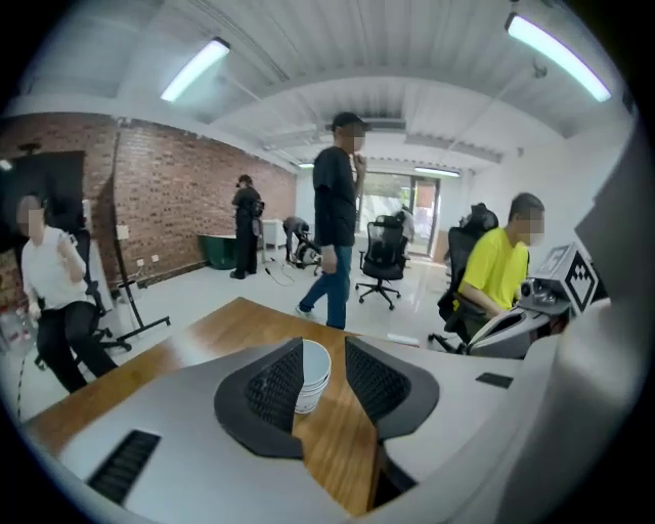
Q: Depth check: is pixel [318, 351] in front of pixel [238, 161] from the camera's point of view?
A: yes
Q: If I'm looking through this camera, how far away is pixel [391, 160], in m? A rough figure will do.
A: 4.2 metres
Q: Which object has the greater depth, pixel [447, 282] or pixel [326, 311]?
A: pixel [447, 282]
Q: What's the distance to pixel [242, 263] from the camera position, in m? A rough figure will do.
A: 2.3 metres
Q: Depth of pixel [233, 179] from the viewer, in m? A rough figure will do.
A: 2.8 metres
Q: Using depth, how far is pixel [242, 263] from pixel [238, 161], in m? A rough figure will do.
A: 2.4 metres
